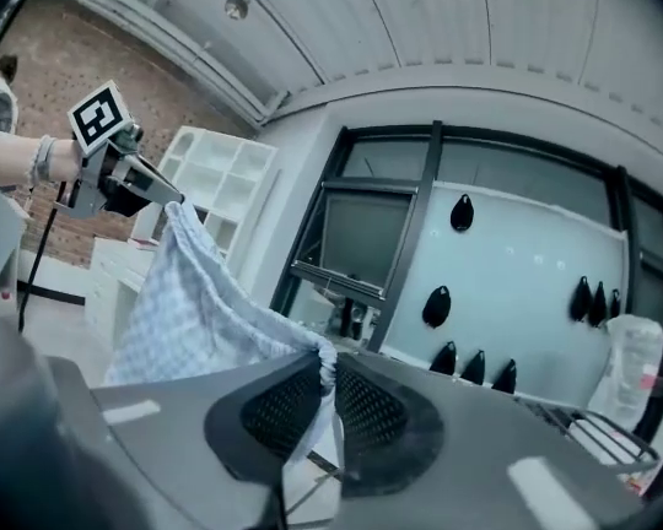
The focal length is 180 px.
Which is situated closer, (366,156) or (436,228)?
(436,228)

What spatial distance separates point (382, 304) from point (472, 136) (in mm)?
1527

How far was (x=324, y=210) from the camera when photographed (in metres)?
1.682

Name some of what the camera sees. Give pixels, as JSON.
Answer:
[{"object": "cloth", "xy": [206, 312]}]

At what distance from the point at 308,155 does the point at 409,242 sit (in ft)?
3.532

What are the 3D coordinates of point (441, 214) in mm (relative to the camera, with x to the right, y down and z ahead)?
(757, -347, 1150)

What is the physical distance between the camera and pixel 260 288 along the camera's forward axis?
1.421 m

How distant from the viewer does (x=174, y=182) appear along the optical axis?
3.775 feet

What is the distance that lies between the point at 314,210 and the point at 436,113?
131.2cm

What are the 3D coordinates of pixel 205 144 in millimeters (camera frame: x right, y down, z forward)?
(-1085, -1032, 1245)

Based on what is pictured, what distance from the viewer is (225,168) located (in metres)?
1.221

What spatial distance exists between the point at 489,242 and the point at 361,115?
1.520m

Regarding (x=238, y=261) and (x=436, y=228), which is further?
(x=238, y=261)

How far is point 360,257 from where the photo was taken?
1.500 m

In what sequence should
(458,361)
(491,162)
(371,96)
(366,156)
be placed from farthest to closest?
(366,156) → (371,96) → (491,162) → (458,361)

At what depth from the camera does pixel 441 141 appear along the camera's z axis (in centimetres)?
118.9

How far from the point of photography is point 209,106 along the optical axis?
139.6cm

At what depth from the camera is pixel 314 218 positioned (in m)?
1.606
